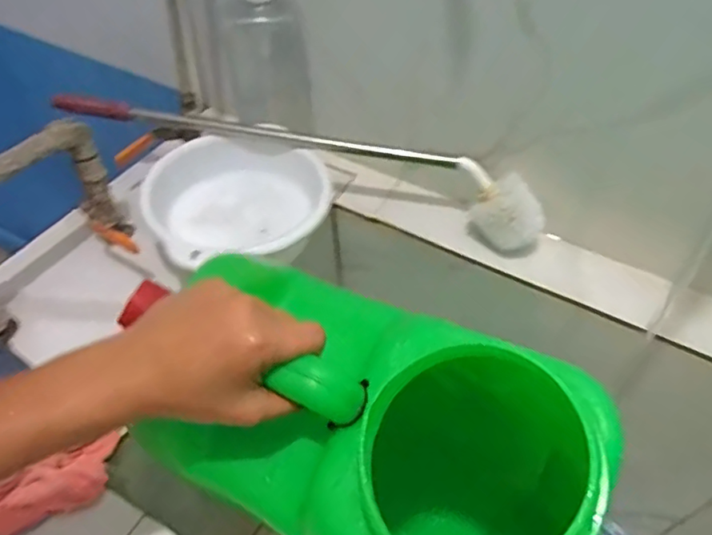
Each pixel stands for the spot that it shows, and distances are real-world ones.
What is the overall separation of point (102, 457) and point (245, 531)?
37.3 centimetres

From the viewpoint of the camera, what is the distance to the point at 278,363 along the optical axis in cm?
31.3

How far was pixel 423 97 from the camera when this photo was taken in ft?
2.164

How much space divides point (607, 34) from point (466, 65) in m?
0.150

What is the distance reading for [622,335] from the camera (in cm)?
64.7

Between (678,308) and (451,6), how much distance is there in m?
0.413

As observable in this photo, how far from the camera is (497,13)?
581 millimetres

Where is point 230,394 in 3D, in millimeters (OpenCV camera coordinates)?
(-68, 68, 308)

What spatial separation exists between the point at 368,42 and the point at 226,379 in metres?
0.489

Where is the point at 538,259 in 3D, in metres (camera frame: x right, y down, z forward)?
(0.232, -0.011, 0.726)

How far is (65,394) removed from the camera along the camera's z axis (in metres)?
0.302

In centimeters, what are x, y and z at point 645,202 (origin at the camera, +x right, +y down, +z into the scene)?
(32.1, -7.2, 63.3)

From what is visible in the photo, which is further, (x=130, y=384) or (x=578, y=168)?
(x=578, y=168)

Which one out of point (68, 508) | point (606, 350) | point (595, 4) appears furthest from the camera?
point (606, 350)

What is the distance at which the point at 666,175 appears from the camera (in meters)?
0.611

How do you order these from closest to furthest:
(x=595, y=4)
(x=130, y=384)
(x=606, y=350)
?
(x=130, y=384) < (x=595, y=4) < (x=606, y=350)

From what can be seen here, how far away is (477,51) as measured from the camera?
60.9 cm

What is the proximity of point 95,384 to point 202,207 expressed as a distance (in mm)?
408

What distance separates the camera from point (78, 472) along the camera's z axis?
479 mm

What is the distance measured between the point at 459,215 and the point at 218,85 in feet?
1.308

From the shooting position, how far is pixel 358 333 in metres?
0.377

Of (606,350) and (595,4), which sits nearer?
(595,4)
